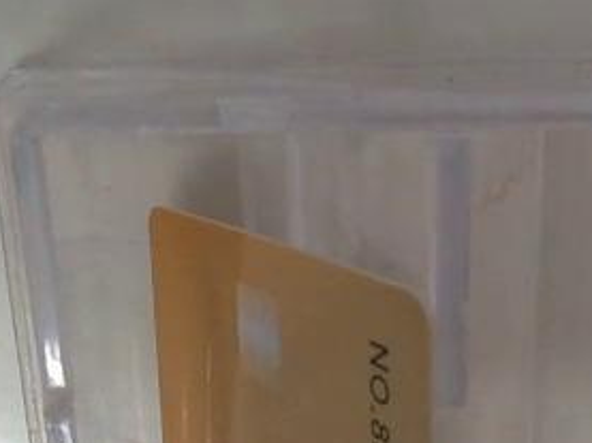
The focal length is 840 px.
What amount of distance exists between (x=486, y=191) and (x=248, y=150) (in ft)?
0.105

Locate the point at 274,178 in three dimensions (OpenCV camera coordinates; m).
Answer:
(-0.003, -0.005, 0.112)

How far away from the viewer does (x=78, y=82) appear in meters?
0.110

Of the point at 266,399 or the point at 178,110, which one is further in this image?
the point at 178,110

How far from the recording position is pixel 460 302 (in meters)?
0.115

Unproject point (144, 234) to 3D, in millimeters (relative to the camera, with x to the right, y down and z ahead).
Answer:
(-20, 2, 114)

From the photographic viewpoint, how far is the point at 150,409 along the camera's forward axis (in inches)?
4.66

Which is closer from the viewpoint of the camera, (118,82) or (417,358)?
(417,358)

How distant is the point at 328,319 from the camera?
0.248ft

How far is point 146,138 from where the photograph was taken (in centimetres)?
11.1

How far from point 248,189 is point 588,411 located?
5.8 cm

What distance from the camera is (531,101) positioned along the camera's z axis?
11.0 centimetres

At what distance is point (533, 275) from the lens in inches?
4.50

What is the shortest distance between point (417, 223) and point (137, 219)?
0.037 metres

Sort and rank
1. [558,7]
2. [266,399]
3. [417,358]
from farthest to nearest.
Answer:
1. [558,7]
2. [266,399]
3. [417,358]

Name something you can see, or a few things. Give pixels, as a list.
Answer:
- clear plastic box [522,88]

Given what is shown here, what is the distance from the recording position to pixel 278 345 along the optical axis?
0.083 metres

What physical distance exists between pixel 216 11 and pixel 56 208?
0.108 feet
